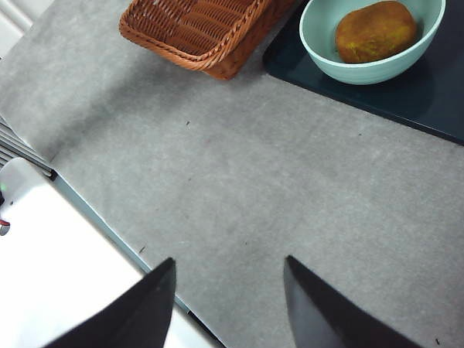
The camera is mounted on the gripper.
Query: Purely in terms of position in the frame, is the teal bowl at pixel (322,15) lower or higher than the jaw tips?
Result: higher
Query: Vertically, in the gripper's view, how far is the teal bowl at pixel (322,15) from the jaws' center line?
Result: up: 10.3 cm
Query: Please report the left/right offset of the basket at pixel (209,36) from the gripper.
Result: left: 2.5 cm
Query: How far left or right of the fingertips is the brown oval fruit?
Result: right: 13.0 cm
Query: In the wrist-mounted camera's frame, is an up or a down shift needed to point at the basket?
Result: up
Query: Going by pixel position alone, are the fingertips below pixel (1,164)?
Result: yes
